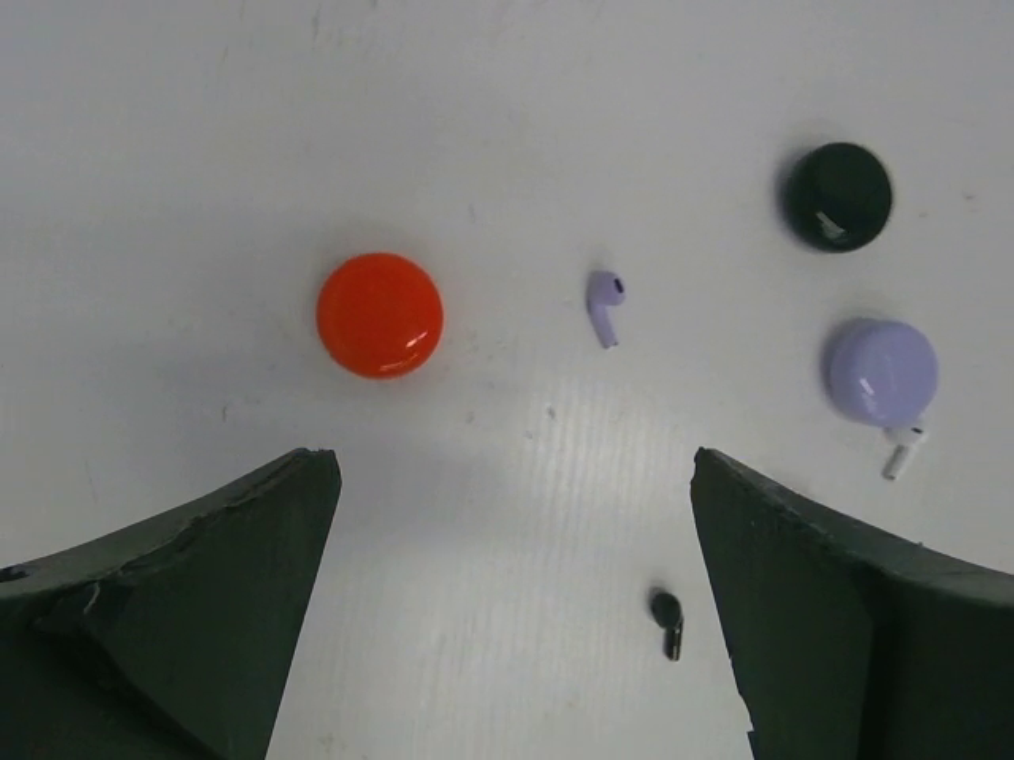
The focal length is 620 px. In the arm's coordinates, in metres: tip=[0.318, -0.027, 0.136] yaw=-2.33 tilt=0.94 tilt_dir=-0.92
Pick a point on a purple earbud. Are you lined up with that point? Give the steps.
Purple earbud: pixel (607, 293)
Going straight down, the gripper lands at: (454, 440)
Error right in the picture ≈ 0.061 m
Error up in the picture ≈ 0.062 m
Picture right, in the arm's axes = (cos(yaw), sin(yaw)) = (cos(-2.33), sin(-2.33)) = (-0.688, -0.725)
Picture up, in the arm's axes = (-sin(yaw), cos(yaw)) = (0.725, -0.688)
Move = error right × picture right + error up × picture up = 0.061 × (-0.688, -0.725) + 0.062 × (0.725, -0.688) = (0.003, -0.087) m
Goal = tip + move = (0.318, -0.027) + (0.003, -0.087) = (0.321, -0.114) m
Distance to move = √(0.003² + (-0.087)²) = 0.087 m
Lined up (within 0.02 m)? 0.087 ≥ 0.02, so no
